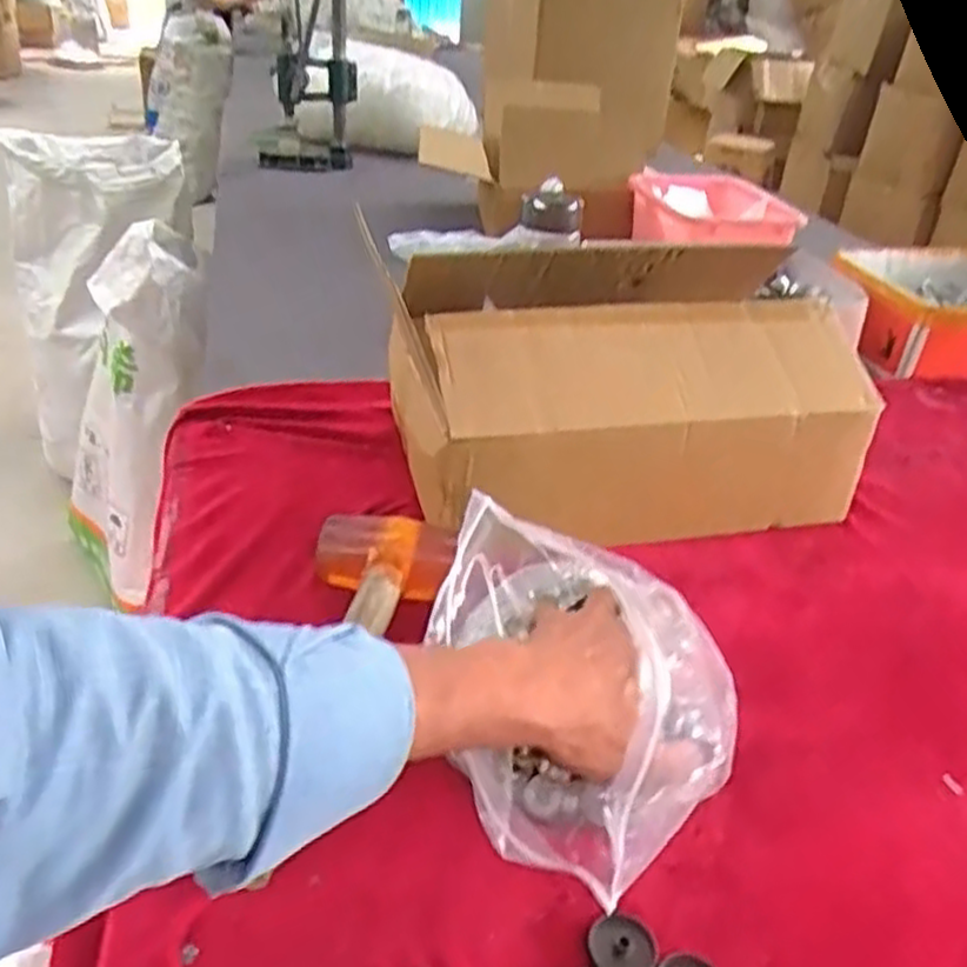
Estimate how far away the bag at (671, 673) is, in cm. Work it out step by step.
Opposite edges: (427, 625), (728, 781)
True size ≈ 18.6 cm
Apparent size = sqrt((728 - 427)^2 + (781 - 625)^2) = 339 px
Focal length ≈ 870 px
Distance = focal length * true size / apparent size = 870 * 18.6 / 339 = 47.7 cm
